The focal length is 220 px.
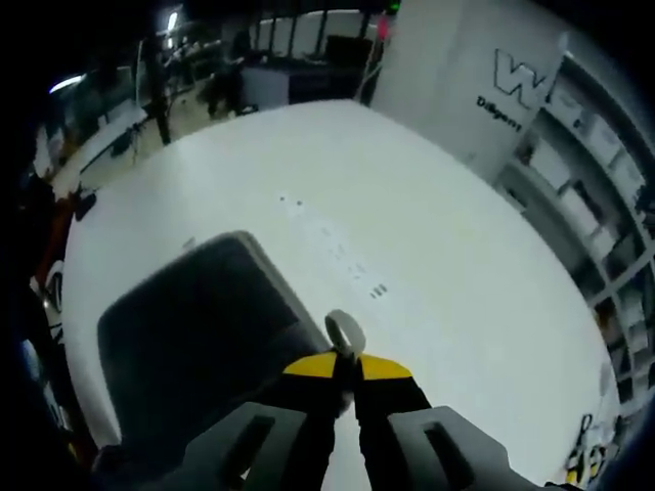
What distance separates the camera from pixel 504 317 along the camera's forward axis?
0.979 ft

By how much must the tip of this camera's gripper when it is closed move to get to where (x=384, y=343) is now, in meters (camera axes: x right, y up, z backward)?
(0.043, -0.056, -0.126)

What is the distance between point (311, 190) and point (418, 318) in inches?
11.23

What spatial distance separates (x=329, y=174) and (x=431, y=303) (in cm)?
31.4

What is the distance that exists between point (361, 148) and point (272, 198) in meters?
0.294

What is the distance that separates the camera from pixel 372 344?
251 mm

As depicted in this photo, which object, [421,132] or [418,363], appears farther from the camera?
[421,132]

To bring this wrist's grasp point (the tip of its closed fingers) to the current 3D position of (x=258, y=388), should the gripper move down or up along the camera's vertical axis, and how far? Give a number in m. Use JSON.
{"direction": "down", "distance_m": 0.088}

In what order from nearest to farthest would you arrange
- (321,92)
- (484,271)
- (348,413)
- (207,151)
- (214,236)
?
(348,413) → (214,236) → (484,271) → (207,151) → (321,92)

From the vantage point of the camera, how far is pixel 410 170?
496 mm

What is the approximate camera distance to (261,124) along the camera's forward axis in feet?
1.769

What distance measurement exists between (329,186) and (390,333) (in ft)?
0.937

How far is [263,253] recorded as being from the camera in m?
0.293

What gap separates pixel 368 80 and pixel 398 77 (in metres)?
0.343

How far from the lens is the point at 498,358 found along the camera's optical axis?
0.830 ft

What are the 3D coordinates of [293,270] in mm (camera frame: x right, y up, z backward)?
(-65, -21, -291)

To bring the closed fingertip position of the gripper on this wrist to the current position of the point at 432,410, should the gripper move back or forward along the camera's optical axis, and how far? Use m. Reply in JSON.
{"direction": "back", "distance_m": 0.073}

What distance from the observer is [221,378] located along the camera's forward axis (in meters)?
0.184

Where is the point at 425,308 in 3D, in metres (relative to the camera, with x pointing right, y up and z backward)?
(0.121, -0.077, -0.289)

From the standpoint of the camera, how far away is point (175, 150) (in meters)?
0.426

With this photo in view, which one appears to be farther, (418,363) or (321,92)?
(321,92)

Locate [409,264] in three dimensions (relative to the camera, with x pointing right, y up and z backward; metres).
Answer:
(0.108, -0.015, -0.329)

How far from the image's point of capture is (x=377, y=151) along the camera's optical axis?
0.521 m

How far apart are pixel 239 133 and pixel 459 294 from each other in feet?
2.147

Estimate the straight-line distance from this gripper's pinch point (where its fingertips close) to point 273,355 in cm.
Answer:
13.4

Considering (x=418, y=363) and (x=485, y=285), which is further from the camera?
(x=485, y=285)

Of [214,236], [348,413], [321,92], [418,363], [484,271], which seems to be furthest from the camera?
[321,92]
